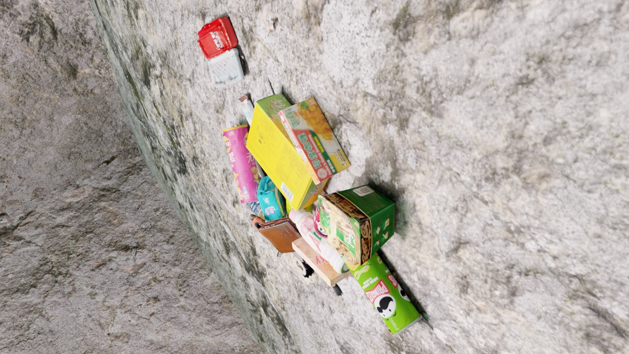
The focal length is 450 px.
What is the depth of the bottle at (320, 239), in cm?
105.3
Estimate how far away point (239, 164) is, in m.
1.218
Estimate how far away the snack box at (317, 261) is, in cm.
108.7
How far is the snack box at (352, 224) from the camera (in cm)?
82.8
